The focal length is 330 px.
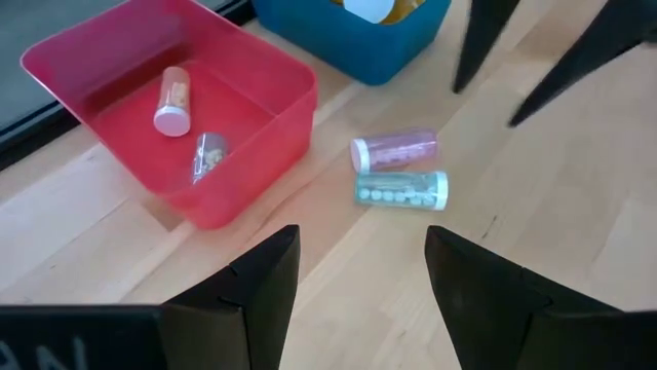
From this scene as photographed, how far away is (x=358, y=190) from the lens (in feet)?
0.798

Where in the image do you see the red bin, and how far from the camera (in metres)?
[269,67], 0.256 metres

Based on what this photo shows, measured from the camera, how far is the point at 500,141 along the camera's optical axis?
28.1 cm

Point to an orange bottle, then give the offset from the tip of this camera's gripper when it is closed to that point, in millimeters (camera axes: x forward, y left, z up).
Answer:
(171,101), offset (159, 140, 90)

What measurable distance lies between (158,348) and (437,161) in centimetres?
25.8

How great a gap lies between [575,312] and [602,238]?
0.234 meters

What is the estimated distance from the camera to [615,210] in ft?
0.809

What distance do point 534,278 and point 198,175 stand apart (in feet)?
0.749

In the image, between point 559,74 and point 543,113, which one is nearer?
point 559,74

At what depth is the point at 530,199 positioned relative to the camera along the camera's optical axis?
25.1 centimetres

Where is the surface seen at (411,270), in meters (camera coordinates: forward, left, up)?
(0.223, -0.054, -0.055)

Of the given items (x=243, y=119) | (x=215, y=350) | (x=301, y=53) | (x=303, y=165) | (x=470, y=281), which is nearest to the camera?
(x=215, y=350)

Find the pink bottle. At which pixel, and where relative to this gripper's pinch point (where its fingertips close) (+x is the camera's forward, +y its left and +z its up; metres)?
[394, 151], offset (0.138, -0.037, 0.047)

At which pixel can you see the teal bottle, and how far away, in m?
(400,191), 0.235 m

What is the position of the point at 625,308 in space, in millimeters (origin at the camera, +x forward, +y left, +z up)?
(210, -188, -76)

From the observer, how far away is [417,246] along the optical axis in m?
0.232

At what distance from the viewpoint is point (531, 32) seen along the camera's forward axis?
36.2cm

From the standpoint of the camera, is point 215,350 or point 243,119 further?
point 243,119

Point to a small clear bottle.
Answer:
(209, 157)

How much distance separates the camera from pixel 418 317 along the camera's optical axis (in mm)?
208

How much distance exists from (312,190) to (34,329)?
22.1 cm

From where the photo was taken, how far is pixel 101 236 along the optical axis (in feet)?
0.767
